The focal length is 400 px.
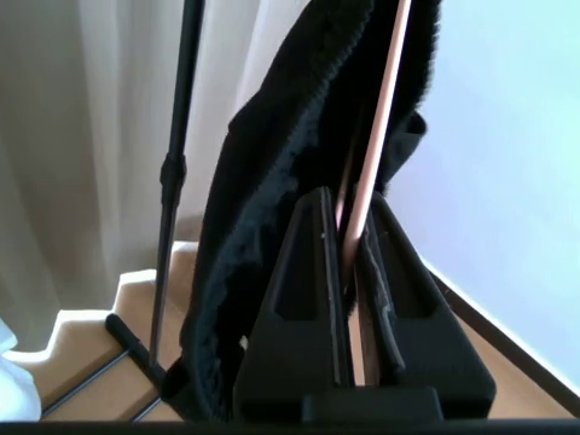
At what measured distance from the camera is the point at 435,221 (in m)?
1.436

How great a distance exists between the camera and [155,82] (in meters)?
0.740

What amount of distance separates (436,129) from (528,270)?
553 millimetres

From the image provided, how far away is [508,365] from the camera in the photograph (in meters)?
1.394

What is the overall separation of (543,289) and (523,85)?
654 mm

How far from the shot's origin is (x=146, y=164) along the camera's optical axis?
89.7 cm

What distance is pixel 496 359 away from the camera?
1403 millimetres

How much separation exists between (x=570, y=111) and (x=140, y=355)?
135.1cm

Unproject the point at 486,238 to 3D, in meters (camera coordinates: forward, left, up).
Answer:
(1.316, -0.674, -0.072)

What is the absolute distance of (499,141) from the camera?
116.4cm

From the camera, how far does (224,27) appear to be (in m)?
0.766

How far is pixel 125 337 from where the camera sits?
3.745 feet

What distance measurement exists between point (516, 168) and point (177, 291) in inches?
44.95

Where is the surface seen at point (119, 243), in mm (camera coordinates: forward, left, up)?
(1037, 442, -67)

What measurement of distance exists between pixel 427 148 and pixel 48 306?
121.9cm

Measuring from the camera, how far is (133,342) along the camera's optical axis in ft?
3.734

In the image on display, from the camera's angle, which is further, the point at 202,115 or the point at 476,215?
the point at 476,215

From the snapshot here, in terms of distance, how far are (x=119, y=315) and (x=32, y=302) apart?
0.298m

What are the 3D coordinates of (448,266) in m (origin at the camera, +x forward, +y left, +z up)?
(1.468, -0.604, -0.186)

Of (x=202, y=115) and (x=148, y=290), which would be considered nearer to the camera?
(x=202, y=115)
